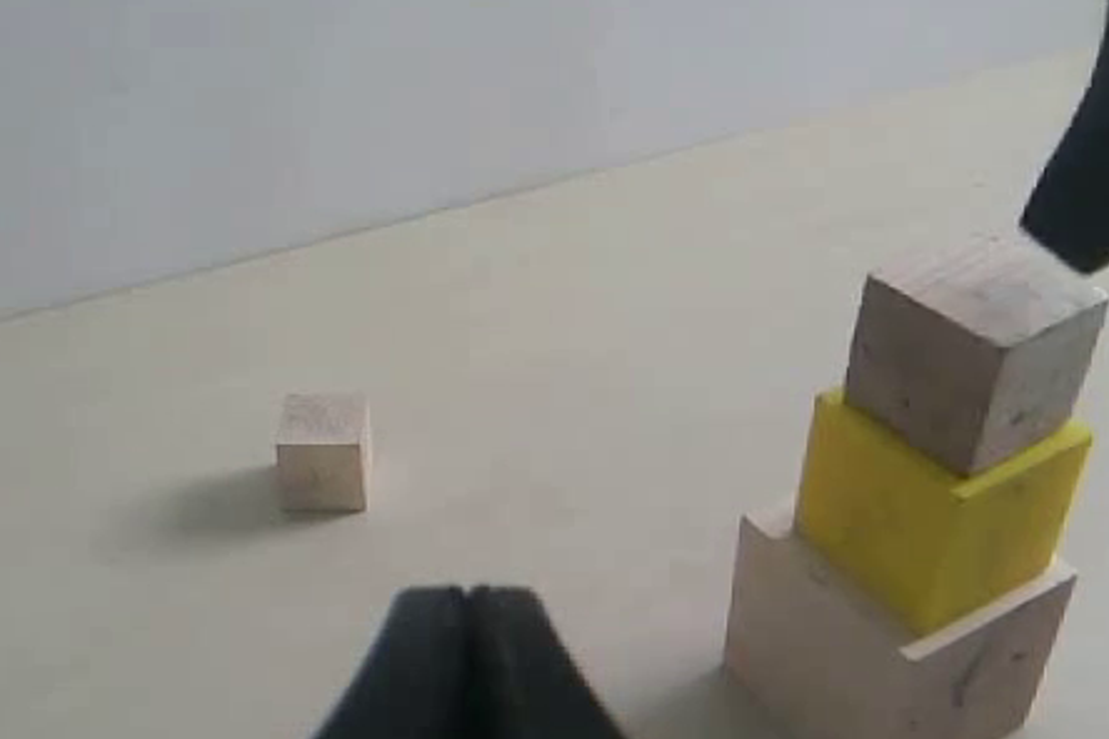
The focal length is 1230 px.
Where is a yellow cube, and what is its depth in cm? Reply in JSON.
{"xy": [937, 543], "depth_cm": 37.6}
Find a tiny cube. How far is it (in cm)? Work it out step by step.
Position in the image: (323, 443)
Edge pixels: (324, 395), (324, 510)
Span in the image = 510 − 395 = 115 px
Physical span ≈ 5.3 cm
Distance = focal length × physical span ÷ span in the image = 1230 × 5.3 ÷ 115 = 56.7 cm
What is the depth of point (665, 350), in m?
0.674
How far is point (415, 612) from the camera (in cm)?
10.9
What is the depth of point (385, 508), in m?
0.572
